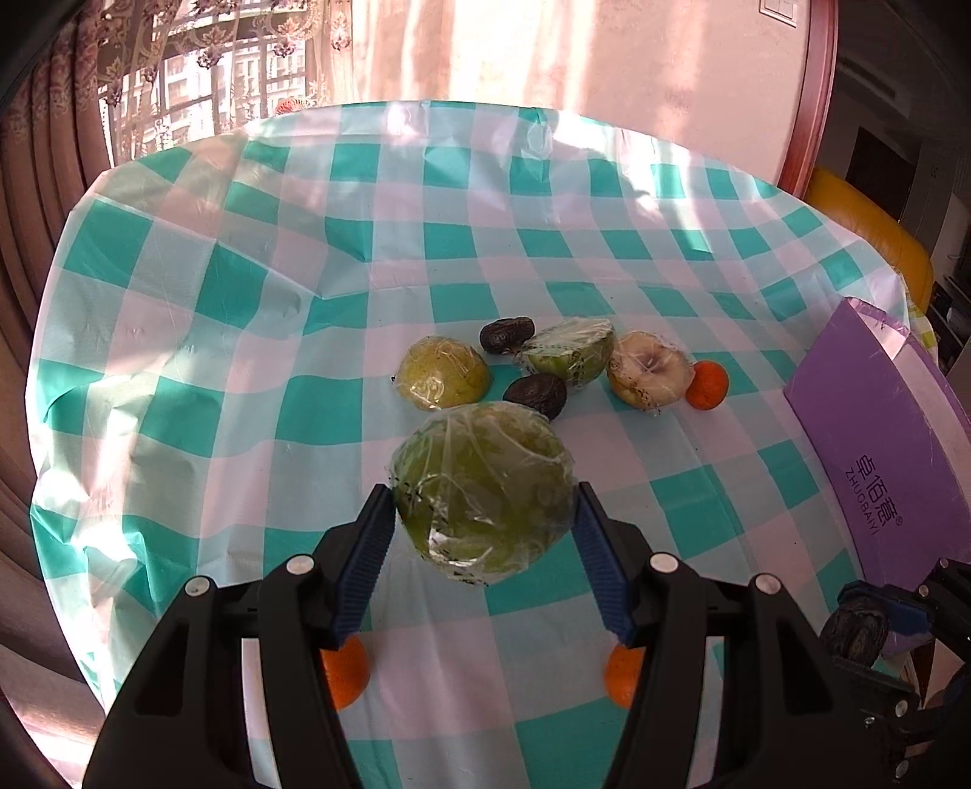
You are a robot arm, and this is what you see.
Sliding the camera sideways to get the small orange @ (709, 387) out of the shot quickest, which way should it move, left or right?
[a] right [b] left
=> [b] left
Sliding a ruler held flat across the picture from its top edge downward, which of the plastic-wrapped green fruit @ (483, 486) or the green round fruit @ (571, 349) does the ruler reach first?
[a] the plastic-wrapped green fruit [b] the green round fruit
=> [b] the green round fruit
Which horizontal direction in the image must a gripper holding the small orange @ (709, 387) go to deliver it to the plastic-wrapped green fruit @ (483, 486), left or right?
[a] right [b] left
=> [b] left
